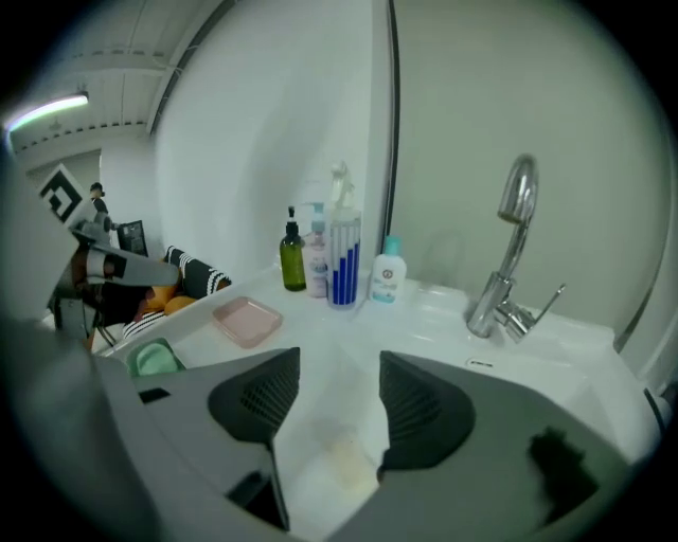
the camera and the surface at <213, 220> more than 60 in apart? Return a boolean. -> false
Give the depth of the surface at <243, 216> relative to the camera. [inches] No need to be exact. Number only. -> 20
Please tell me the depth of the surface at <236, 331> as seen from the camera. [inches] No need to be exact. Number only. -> 9
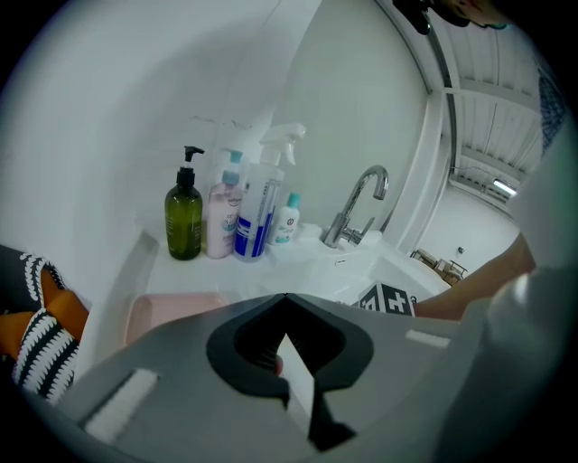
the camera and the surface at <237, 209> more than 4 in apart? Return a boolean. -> true
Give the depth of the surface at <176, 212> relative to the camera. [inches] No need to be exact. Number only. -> 7
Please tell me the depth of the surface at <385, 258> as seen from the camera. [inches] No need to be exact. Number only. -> 21
